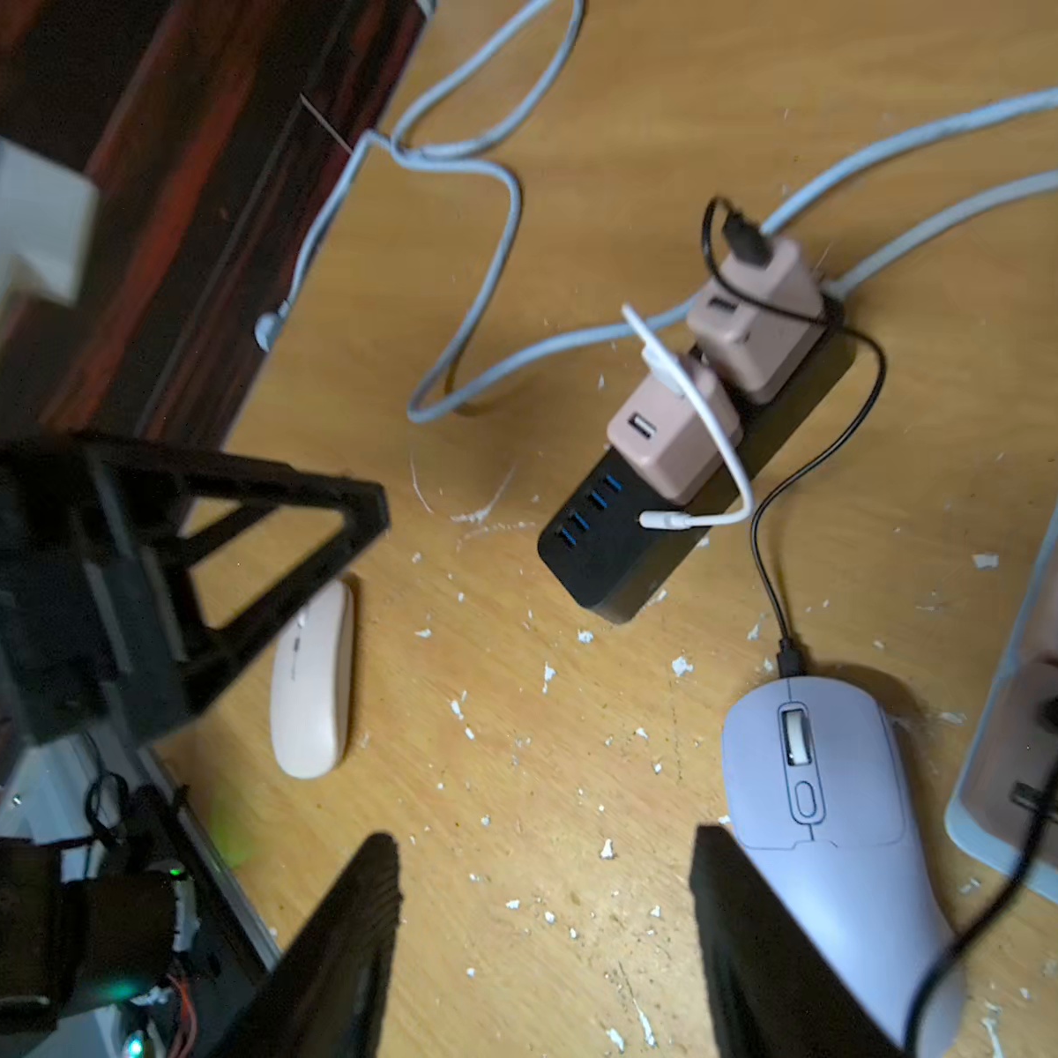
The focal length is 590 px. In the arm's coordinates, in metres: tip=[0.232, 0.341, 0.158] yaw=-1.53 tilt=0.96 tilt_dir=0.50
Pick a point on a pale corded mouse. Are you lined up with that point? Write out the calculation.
Pale corded mouse: pixel (815, 784)
Spot straight below the gripper: (755, 816)
Offset right in the image ≈ 0.020 m
Offset up in the image ≈ 0.010 m
Image right, in the arm's axes = (cos(yaw), sin(yaw)) = (cos(-1.53), sin(-1.53)) = (0.041, -0.999)
Image up, in the arm's axes = (-sin(yaw), cos(yaw)) = (0.999, 0.041)
Move = offset right × image right + offset up × image up = 0.020 × (0.041, -0.999) + 0.010 × (0.999, 0.041) = (0.011, -0.020) m
New position = tip + move = (0.232, 0.341) + (0.011, -0.020) = (0.243, 0.321) m
Distance to move = √(0.011² + (-0.020)²) = 0.023 m
Lined up (within 0.02 m)? 0.023 ≥ 0.02, so no
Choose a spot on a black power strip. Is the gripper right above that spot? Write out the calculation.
Black power strip: pixel (604, 556)
Spot straight below the gripper: (755, 816)
Offset right in the image ≈ -0.052 m
Offset up in the image ≈ 0.094 m
Image right, in the arm's axes = (cos(yaw), sin(yaw)) = (cos(-1.53), sin(-1.53)) = (0.041, -0.999)
Image up, in the arm's axes = (-sin(yaw), cos(yaw)) = (0.999, 0.041)
Move = offset right × image right + offset up × image up = -0.052 × (0.041, -0.999) + 0.094 × (0.999, 0.041) = (0.092, 0.056) m
New position = tip + move = (0.232, 0.341) + (0.092, 0.056) = (0.324, 0.397) m
Distance to move = √(0.092² + 0.056²) = 0.108 m
Lined up (within 0.02 m)? 0.108 ≥ 0.02, so no
